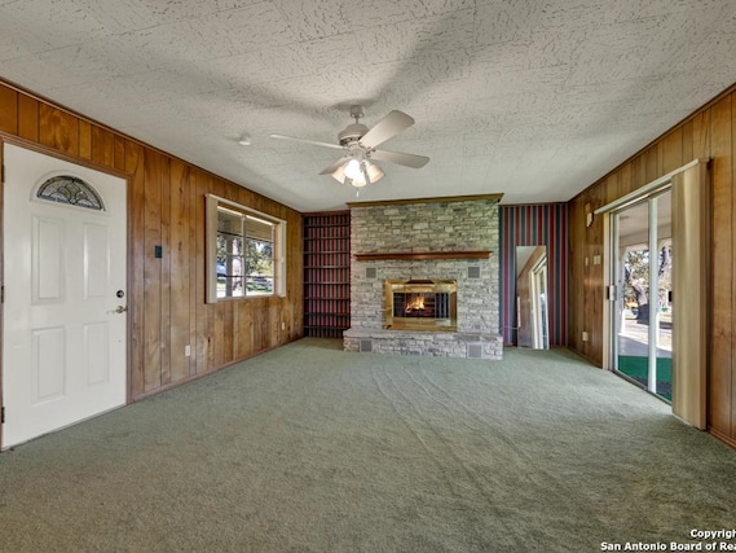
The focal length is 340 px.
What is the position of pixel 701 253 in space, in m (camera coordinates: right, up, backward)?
(2.53, 0.18, -2.63)

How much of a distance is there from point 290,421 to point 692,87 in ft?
12.5

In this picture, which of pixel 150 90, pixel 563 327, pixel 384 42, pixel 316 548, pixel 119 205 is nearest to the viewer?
pixel 316 548

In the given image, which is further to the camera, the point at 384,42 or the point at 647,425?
the point at 647,425

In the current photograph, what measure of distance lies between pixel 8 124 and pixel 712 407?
5440 millimetres

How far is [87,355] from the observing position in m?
2.79

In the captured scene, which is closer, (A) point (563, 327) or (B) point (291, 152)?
(B) point (291, 152)

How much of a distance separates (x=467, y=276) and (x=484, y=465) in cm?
372

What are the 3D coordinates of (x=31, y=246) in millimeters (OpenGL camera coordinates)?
(-2423, 214, -2411)

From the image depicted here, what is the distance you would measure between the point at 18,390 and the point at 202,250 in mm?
2133

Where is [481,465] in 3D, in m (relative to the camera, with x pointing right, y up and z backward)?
(0.71, -1.19, -2.16)

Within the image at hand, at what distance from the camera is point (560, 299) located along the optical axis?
5.91 meters

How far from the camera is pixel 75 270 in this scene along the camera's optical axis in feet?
8.84

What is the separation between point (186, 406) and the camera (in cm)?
311

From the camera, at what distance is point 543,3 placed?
5.36 ft

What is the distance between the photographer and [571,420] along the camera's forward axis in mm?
2833

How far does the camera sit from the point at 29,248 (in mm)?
2395

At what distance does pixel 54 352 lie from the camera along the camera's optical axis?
2563 millimetres

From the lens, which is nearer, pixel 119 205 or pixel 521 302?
pixel 119 205

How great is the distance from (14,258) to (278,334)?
3.88 meters

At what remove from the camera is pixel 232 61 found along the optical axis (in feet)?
6.67

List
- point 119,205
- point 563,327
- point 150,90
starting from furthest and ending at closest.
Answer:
point 563,327
point 119,205
point 150,90

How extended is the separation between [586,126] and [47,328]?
462 centimetres
